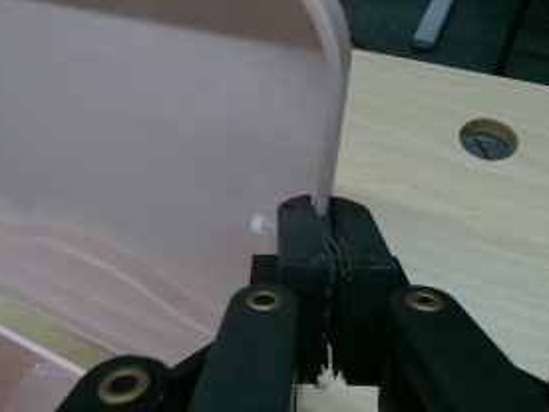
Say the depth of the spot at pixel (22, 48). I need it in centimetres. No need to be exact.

About 18 cm.

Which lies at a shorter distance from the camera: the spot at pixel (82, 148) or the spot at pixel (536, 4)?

The spot at pixel (82, 148).

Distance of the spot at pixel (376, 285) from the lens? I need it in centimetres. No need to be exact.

About 8 cm.

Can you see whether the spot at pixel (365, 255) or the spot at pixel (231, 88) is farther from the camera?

The spot at pixel (231, 88).

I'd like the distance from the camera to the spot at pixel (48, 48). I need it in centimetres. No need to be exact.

About 18 cm.

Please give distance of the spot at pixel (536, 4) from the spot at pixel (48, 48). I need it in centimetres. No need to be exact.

About 166 cm.

